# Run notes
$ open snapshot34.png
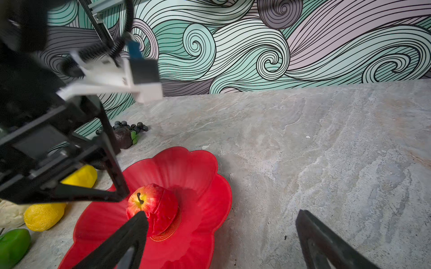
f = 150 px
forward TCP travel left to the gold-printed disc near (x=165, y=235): 89 mm.
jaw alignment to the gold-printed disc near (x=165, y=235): 90 mm to the left, then 164 mm down.
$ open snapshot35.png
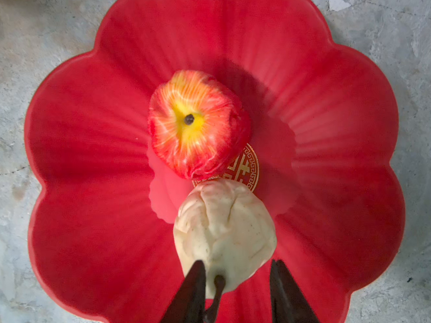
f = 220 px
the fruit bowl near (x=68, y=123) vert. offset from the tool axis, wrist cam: 33 mm up.
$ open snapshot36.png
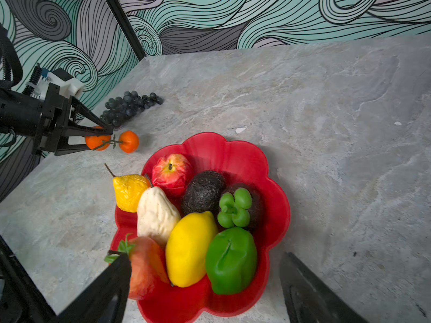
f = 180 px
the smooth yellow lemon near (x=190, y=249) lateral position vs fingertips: 14 mm to the left.
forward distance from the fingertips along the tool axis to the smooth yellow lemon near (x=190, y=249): 81 mm.
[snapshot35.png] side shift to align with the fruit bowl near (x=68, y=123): 114 mm to the left.
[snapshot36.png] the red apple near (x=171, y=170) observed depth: 278 mm.
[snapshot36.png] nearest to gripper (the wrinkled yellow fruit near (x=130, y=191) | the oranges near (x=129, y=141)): The wrinkled yellow fruit.
